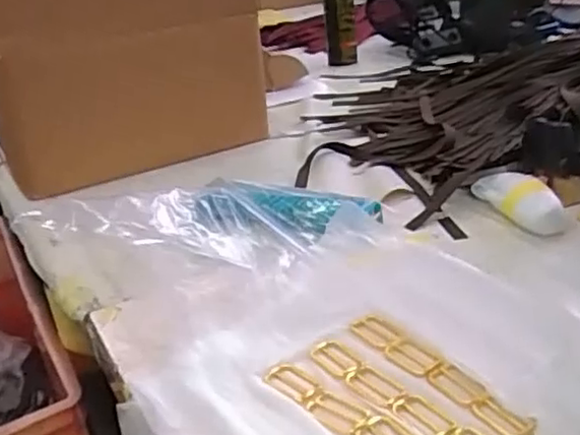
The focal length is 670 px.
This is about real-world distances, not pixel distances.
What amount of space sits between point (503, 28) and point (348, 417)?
107.9 centimetres

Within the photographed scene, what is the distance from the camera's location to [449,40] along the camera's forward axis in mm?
1396

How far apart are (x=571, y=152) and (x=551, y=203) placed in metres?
0.08

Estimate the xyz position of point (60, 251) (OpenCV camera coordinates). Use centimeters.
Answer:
(-26.6, 4.0, 78.6)

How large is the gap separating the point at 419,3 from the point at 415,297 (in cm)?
124.2

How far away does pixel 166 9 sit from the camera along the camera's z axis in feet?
3.01

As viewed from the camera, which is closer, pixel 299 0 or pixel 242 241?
pixel 242 241

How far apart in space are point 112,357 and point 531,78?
2.439ft

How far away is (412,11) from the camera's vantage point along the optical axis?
1.68 metres

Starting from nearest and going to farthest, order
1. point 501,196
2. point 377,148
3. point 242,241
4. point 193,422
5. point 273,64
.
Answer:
point 193,422 < point 242,241 < point 501,196 < point 377,148 < point 273,64

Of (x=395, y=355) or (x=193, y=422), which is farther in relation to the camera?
(x=395, y=355)

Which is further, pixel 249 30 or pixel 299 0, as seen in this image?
pixel 299 0

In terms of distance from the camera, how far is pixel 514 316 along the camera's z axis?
0.55 meters

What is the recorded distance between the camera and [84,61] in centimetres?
99.0

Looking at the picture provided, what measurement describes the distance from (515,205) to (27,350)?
128.6cm

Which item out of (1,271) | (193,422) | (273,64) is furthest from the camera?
(1,271)

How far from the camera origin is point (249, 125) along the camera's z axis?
3.750 ft

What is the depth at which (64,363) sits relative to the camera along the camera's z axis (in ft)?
3.62

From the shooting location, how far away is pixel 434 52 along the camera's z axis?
1408 millimetres

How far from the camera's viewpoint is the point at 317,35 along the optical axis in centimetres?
167.9

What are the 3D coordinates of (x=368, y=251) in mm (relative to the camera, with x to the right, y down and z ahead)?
(72, 31, 614)

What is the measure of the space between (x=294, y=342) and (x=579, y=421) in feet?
0.78

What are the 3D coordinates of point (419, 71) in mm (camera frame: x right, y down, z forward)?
(252, -285, 1308)
